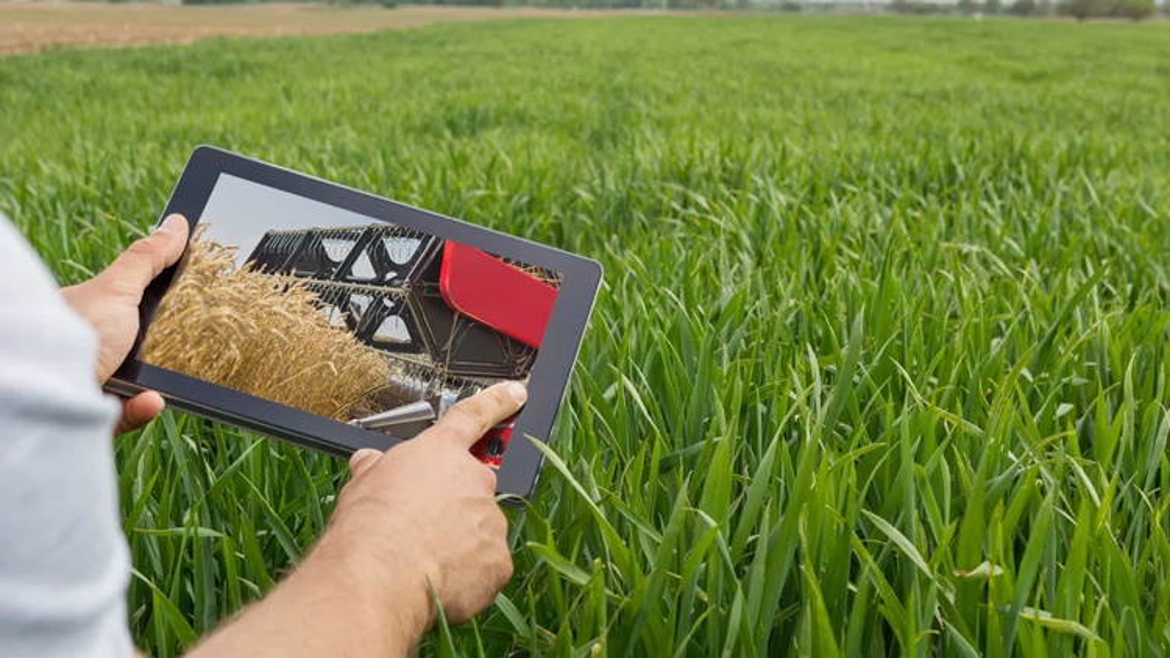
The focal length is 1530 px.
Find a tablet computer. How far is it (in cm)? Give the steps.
Position in the image: (351, 315)
Endpoints: (150, 287), (576, 353)
Span in pixels = sqrt((576 - 150)**2 + (353 - 287)**2) = 431 px
True span ~ 24.8 cm
Distance from the camera = focal length * true span / span in pixels = 1530 * 24.8 / 431 = 88.0 cm
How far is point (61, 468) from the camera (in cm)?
52.1
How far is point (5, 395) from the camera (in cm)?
50.7
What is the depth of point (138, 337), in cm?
86.9
